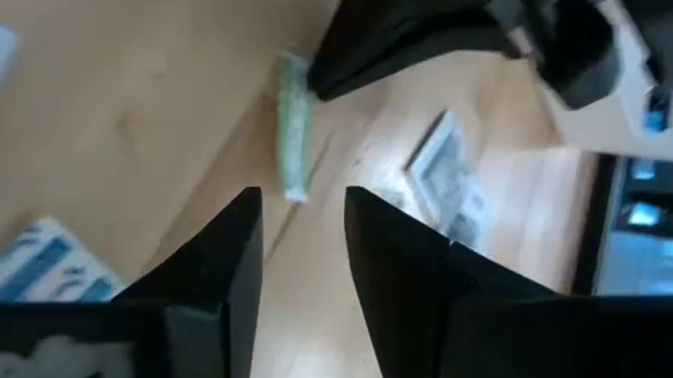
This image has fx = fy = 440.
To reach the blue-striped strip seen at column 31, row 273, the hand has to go left.
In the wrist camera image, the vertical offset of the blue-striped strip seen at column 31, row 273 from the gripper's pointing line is 2.1cm down.
